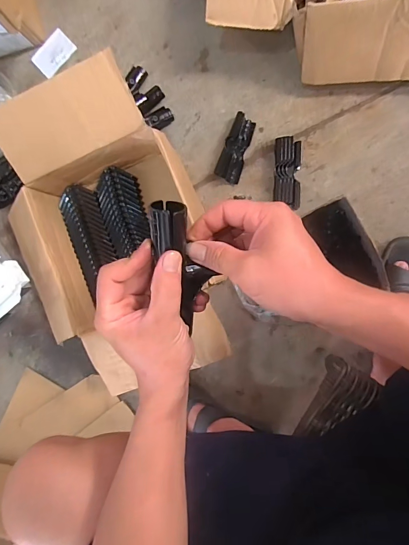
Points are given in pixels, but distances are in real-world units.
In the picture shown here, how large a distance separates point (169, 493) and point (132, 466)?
0.048 metres

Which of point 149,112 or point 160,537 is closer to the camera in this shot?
point 160,537

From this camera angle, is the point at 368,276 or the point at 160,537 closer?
the point at 160,537

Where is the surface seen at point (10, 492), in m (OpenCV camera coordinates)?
(-0.218, 0.248, 0.391)

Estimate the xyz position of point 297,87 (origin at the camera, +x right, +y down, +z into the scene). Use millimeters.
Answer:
(191, -380, 713)

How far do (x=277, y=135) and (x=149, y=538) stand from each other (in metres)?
0.698

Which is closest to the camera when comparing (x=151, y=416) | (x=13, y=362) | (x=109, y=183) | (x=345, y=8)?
(x=151, y=416)

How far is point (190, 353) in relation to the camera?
0.319 m

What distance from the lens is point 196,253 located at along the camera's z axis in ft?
1.011

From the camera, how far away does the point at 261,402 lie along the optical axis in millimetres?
752

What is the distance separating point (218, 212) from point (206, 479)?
35.0cm

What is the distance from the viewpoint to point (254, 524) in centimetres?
44.0

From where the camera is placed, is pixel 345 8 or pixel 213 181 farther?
pixel 213 181

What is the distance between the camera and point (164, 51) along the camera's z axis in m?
0.763

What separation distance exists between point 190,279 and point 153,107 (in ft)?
1.897

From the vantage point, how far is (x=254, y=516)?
44.4 centimetres

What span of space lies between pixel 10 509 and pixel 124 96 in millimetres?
624

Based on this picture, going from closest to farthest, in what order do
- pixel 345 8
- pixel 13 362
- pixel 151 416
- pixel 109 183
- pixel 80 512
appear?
pixel 151 416 < pixel 80 512 < pixel 345 8 < pixel 109 183 < pixel 13 362

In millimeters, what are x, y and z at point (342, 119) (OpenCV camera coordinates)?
(275, -306, 692)

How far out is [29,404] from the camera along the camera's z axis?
2.772 ft

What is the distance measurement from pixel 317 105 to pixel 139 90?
1.237 feet

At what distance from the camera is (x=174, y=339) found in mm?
300

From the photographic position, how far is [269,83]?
2.371 ft
